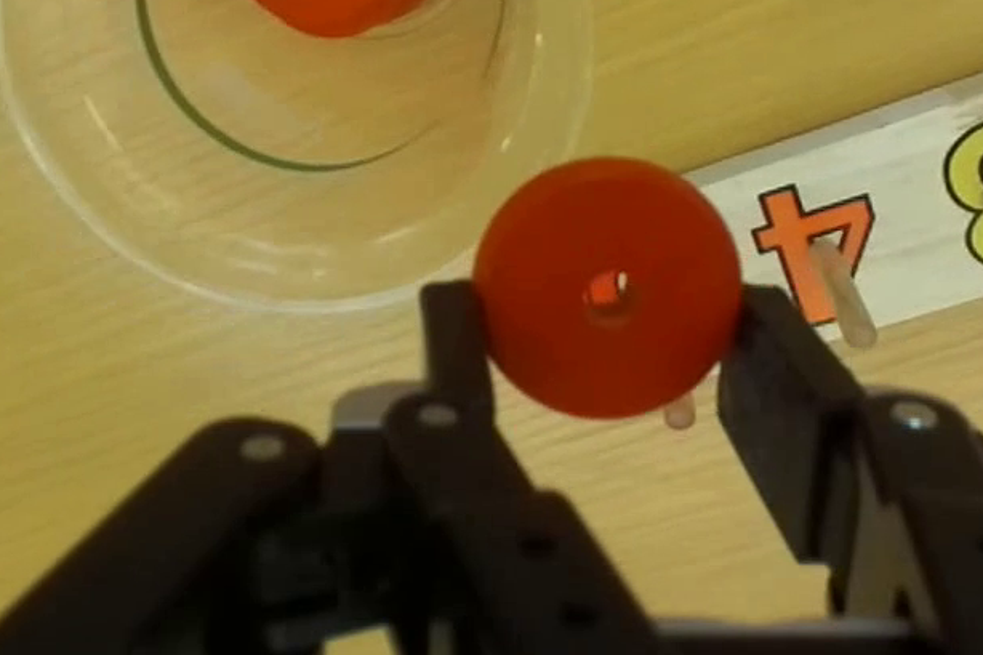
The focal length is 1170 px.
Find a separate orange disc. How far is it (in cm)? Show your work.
Position in the image: (605, 255)
Opposite edges: (581, 160), (638, 413)
Size in pixels = √((638 − 581)² + (413 − 160)²) = 259 px
True size ≈ 3.6 cm
Distance = focal length × true size ÷ size in pixels = 1170 × 3.6 ÷ 259 = 16.3 cm
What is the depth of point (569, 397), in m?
0.162
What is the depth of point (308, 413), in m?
0.343
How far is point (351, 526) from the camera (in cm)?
11.7
